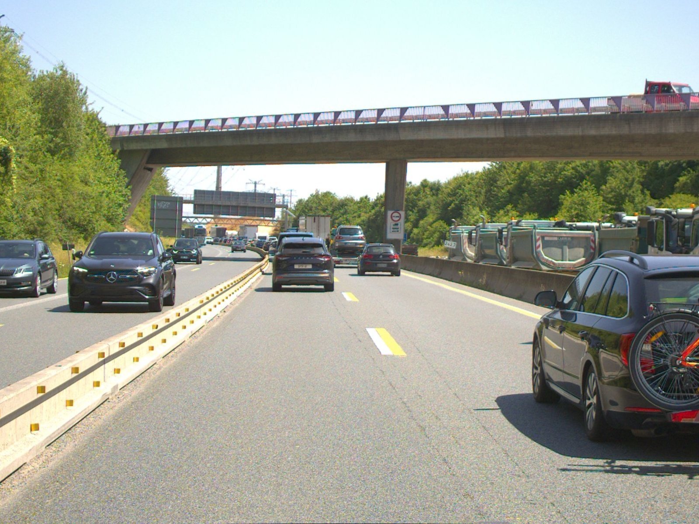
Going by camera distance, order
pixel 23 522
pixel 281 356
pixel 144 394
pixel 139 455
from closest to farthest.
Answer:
pixel 23 522, pixel 139 455, pixel 144 394, pixel 281 356

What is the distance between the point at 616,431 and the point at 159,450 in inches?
130

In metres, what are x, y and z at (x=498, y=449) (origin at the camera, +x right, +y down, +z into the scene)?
(1.08, 1.36, 10.91)

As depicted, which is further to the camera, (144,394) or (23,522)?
(144,394)

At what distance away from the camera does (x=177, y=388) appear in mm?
15013

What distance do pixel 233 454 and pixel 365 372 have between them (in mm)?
6537

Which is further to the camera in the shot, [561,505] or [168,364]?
[168,364]

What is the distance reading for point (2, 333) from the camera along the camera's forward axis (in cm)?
2298

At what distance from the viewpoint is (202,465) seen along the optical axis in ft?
32.8

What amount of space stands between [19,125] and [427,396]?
58720 millimetres

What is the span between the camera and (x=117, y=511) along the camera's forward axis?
8340 millimetres

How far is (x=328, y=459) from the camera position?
10.4 metres

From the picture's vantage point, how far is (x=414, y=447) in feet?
35.9

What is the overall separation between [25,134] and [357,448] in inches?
2303

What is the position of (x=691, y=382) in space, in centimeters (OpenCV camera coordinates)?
(216, 76, 947)

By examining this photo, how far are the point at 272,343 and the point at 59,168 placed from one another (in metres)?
54.8

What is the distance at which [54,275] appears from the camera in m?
38.1

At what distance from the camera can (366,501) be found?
8.75 metres

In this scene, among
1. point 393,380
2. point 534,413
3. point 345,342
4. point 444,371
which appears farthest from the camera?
point 345,342

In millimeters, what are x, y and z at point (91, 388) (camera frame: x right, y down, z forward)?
(-2133, 1039, 12335)

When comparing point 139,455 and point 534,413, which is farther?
point 534,413

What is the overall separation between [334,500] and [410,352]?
454 inches

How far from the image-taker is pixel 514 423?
12599 mm
